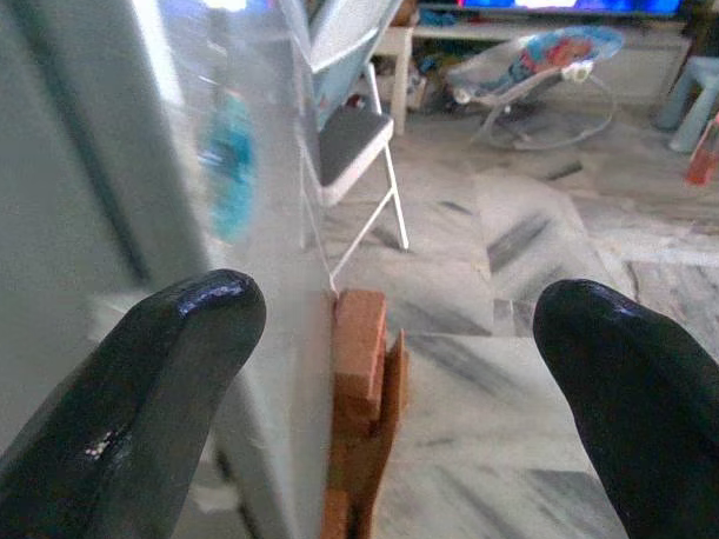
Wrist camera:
Depth reading at the spot at pixel (639,464)?
A) 24.4 cm
B) 16.2 cm
C) 7.1 cm
D) 10.7 cm
Answer:
C) 7.1 cm
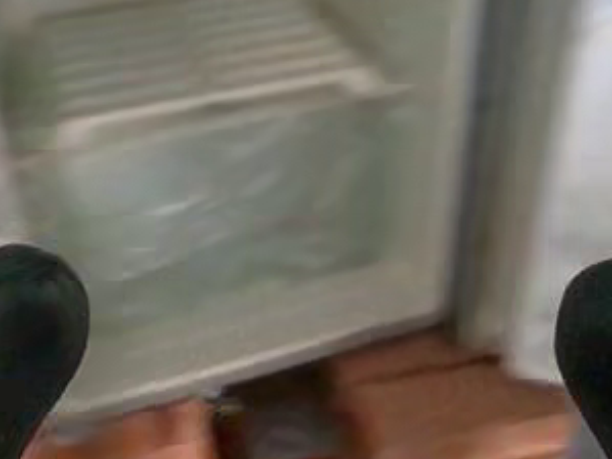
Depth reading at the spot at pixel (242,302)?
A) 13.4 cm
B) 25.0 cm
C) 86.9 cm
D) 46.6 cm
Answer:
C) 86.9 cm
